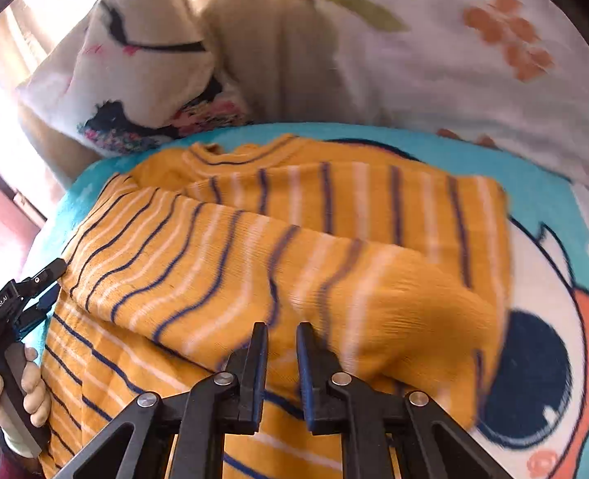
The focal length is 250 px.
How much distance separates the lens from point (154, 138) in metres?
0.312

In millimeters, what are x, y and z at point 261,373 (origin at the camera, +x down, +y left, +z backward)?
(46, 11, -77)

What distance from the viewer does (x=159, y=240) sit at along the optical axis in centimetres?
17.8

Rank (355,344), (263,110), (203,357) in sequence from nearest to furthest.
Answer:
1. (355,344)
2. (203,357)
3. (263,110)

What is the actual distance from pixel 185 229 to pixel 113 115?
9.41 inches

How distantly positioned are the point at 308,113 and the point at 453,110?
0.200m

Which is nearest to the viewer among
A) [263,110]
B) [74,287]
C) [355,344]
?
[355,344]

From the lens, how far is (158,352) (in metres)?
0.133

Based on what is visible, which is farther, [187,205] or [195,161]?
[195,161]

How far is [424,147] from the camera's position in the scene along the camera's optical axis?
0.777ft

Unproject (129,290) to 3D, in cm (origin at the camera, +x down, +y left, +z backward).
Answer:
(3.4, 11.8, -14.9)

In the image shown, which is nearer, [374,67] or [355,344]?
[355,344]

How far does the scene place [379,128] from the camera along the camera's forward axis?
267 millimetres

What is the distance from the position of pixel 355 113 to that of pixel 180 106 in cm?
21.6

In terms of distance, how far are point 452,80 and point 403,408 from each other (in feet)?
0.825

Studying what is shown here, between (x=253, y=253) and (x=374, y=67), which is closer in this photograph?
(x=253, y=253)

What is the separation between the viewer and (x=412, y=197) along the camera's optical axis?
15.4cm

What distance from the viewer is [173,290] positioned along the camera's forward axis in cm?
14.5

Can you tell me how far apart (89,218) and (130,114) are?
0.145 meters

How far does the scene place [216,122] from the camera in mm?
314

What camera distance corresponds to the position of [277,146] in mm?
223

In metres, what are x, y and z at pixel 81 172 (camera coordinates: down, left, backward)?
(-0.185, 0.521, -0.440)

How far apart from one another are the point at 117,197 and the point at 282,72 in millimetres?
261
